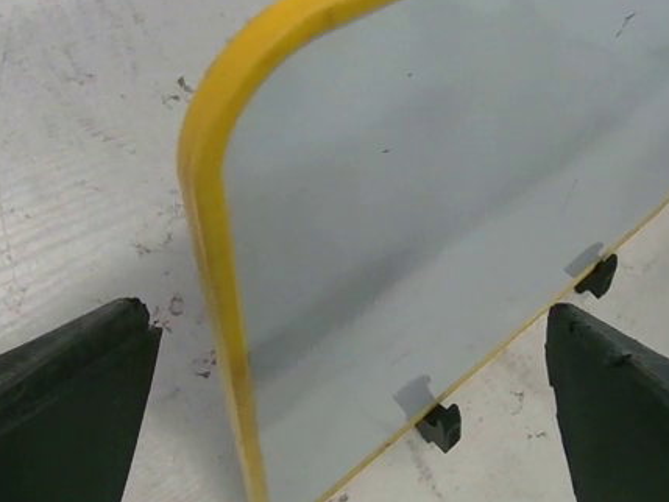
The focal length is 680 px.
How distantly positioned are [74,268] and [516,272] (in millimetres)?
198

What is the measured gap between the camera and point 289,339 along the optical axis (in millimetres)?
174

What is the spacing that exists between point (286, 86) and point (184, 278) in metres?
0.237

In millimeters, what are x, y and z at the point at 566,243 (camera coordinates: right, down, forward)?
(114, -3, 323)

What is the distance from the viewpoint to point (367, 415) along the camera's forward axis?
0.281 m

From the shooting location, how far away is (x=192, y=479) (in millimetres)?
323

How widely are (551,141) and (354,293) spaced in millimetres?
82

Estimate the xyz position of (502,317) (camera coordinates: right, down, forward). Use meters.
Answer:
(0.085, 0.033, 0.335)

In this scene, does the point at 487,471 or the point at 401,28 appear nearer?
the point at 401,28

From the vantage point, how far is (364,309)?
19.6cm

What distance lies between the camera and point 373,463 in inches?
14.33

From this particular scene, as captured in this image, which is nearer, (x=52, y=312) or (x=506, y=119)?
(x=506, y=119)

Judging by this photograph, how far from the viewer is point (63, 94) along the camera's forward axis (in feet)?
1.034

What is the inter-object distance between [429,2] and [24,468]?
0.320 feet

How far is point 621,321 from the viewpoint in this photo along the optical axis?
455mm

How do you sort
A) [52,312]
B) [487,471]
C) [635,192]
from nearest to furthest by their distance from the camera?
[52,312] < [635,192] < [487,471]

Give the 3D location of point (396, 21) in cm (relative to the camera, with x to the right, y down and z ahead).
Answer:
(1.1, -3.9, 11.4)

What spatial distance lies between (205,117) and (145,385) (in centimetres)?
6.8

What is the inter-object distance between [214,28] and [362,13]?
0.264 metres

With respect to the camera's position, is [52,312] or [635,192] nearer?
[52,312]

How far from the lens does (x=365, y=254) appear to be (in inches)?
6.78

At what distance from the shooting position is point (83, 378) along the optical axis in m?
0.115

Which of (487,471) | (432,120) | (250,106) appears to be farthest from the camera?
(487,471)
